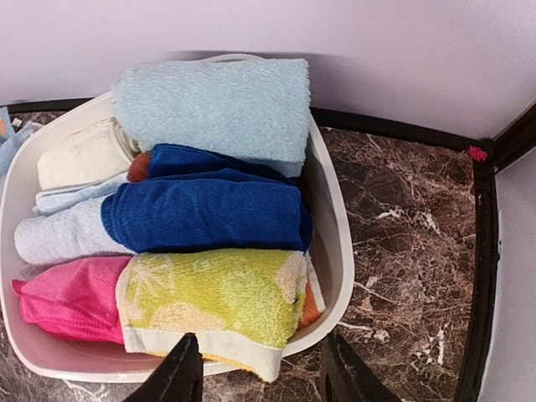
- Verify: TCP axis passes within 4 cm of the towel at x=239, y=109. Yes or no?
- no
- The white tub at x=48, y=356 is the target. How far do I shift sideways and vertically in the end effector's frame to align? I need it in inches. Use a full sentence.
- The sideways and vertical offset from the gripper's axis to the white tub at x=48, y=356 is 8.5 in left and 5.7 in down.
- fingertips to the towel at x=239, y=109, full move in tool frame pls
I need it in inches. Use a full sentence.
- Measured from the fingertips in the gripper's frame, the towel at x=239, y=109 lies 0.6 in left, 2.4 in up and 5.7 in forward.
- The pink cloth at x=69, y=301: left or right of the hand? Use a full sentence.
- Relative to the end effector, the pink cloth at x=69, y=301 falls on the left.
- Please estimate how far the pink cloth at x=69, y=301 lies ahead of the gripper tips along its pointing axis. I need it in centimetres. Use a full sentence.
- The axial distance from the jaws to the pink cloth at x=69, y=301 is 8.3 cm.
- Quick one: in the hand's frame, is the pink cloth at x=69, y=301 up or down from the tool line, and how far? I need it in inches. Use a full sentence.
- The TCP, moving up or down in the gripper's frame to center on the pink cloth at x=69, y=301, needs to go 3.1 in down.
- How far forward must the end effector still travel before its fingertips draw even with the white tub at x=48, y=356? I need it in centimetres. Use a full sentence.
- The gripper's remaining advance to be level with the white tub at x=48, y=356 is 5.7 cm.
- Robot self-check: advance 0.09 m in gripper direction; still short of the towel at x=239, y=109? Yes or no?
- yes
